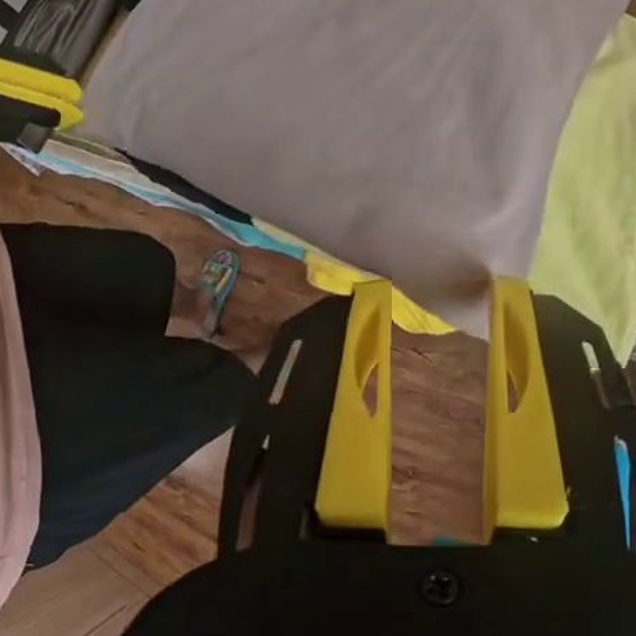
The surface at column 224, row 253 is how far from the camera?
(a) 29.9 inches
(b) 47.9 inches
(b) 47.9 inches
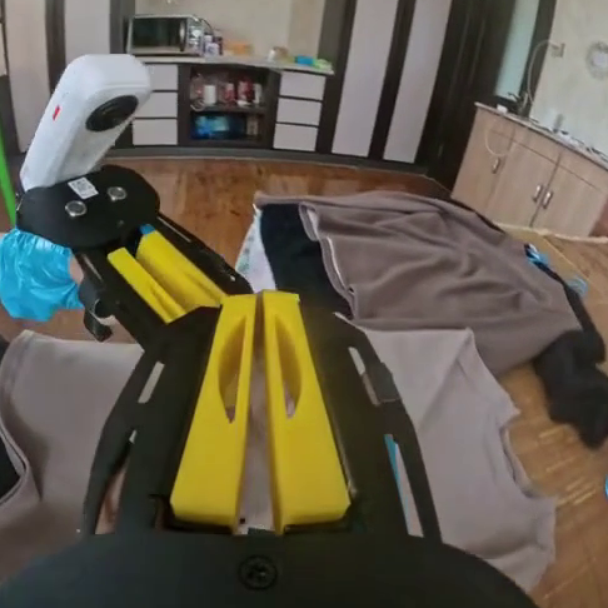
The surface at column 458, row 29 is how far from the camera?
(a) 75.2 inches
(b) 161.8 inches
(b) 161.8 inches
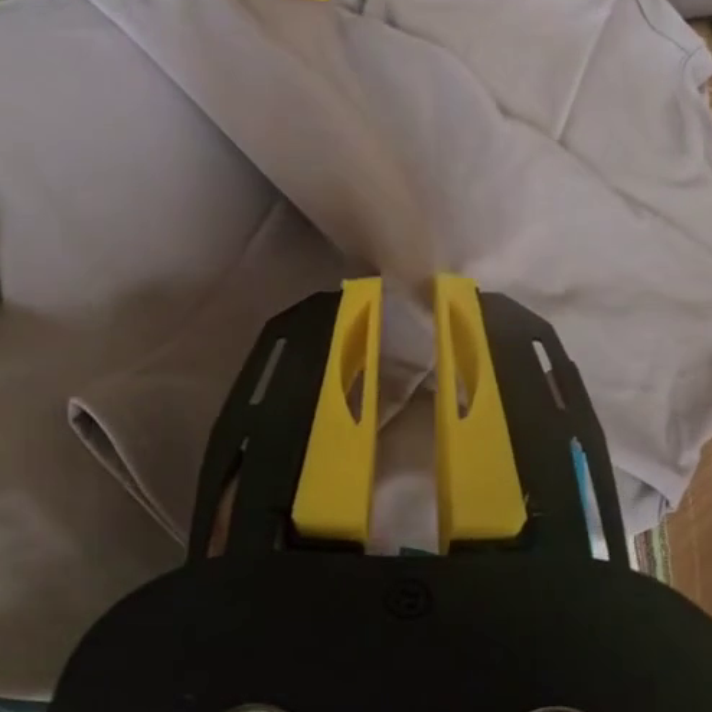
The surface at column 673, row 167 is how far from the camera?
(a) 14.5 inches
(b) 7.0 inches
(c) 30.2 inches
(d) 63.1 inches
(a) 14.5 inches
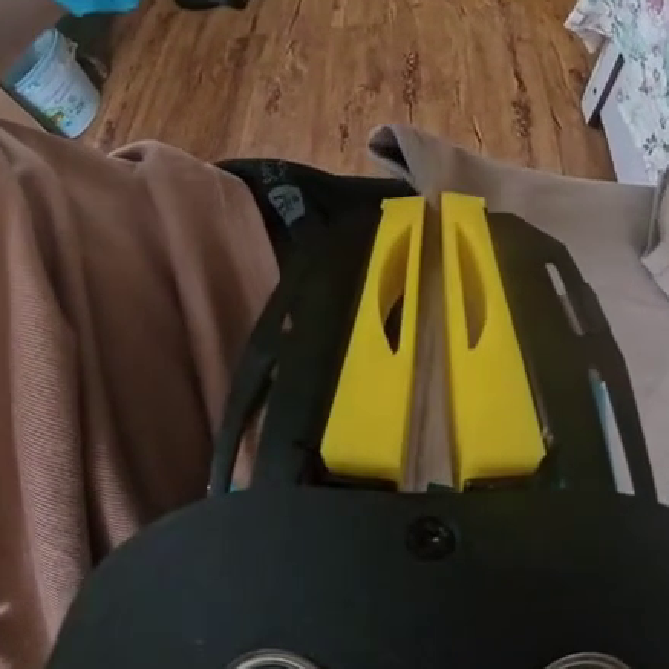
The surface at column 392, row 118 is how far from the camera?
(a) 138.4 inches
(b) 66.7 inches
(b) 66.7 inches
